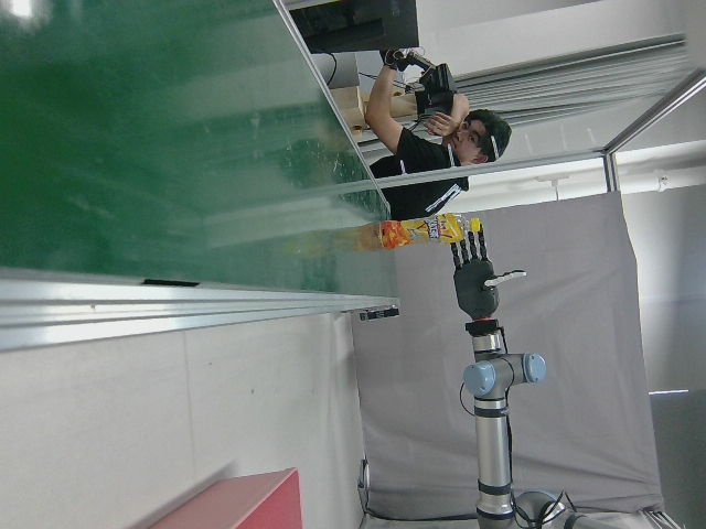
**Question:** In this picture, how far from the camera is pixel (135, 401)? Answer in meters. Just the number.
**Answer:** 0.51

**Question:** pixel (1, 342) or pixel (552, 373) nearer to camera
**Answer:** pixel (1, 342)

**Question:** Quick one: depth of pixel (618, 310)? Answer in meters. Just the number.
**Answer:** 1.64

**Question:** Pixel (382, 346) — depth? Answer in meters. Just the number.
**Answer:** 1.75

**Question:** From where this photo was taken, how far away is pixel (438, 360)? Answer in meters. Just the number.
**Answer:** 1.72

